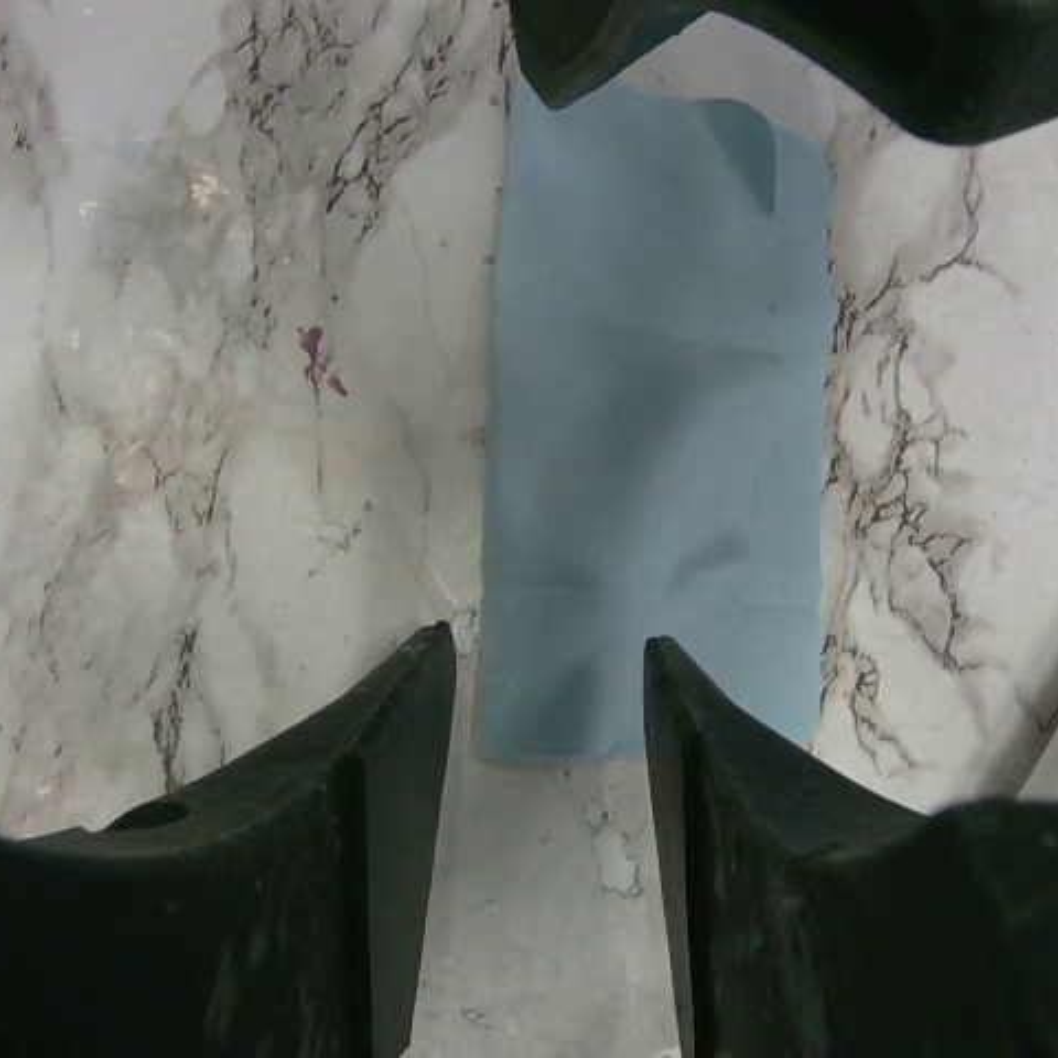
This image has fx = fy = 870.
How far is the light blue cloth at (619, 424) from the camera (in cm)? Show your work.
True size ≈ 7.1 cm
Endpoints: (492, 419), (818, 433)
Size in pixels = √((818 − 492)² + (433 − 419)²) = 326 px
Depth = focal length × true size / size in pixels = 870 × 7.1 / 326 = 18.9 cm
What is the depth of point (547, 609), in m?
0.171
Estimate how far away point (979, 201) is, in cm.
20.5
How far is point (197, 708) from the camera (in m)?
0.153
